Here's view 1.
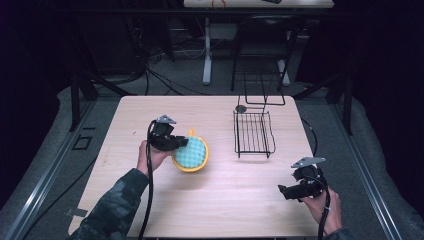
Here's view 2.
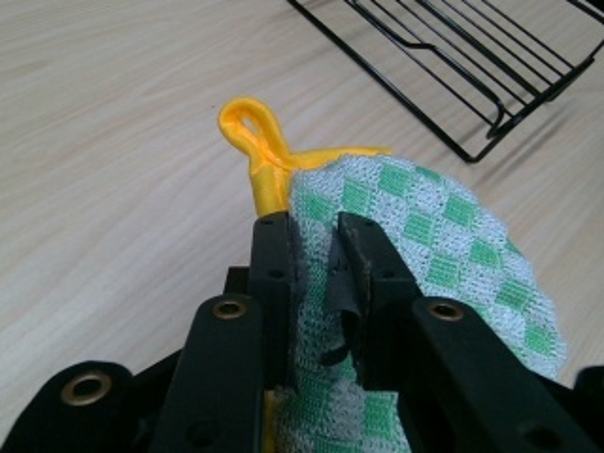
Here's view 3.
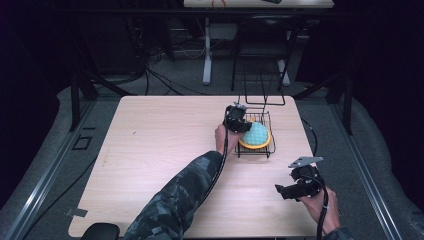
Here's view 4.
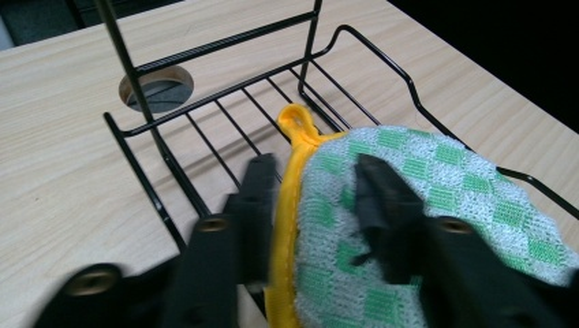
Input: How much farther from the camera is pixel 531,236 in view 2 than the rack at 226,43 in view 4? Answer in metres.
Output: 0.120 m
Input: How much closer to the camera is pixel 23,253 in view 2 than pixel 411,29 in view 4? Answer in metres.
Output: 0.092 m
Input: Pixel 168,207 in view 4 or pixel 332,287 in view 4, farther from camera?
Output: pixel 168,207 in view 4
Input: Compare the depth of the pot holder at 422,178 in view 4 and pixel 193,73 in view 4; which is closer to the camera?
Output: the pot holder at 422,178 in view 4
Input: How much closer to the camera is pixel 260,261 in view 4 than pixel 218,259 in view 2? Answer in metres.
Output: 0.138 m
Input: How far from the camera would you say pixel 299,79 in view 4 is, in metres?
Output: 0.209 m
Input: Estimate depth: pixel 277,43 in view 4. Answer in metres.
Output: 0.246 m
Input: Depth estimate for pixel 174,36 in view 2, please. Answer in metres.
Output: 0.281 m
